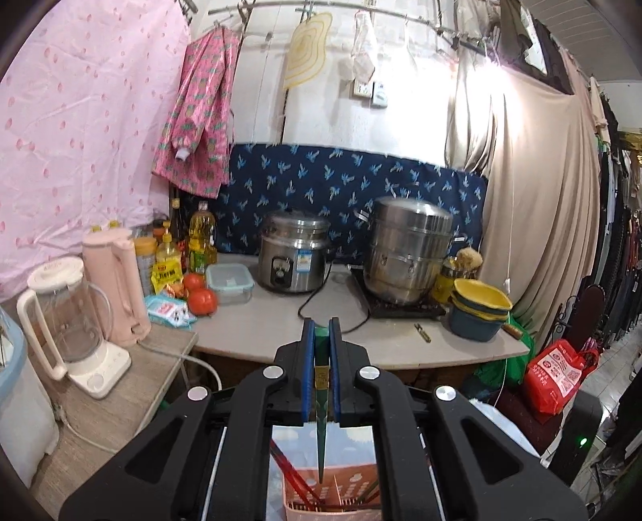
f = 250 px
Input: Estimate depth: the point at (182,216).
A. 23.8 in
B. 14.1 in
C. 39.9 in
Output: C.
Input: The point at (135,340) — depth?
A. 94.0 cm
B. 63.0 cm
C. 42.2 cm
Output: C.
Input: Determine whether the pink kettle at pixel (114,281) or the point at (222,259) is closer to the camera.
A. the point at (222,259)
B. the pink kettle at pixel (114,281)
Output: B.
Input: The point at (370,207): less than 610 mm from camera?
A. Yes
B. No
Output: B.
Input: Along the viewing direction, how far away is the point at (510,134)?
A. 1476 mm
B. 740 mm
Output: B.
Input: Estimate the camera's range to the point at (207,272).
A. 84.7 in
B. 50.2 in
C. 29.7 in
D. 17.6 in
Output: C.
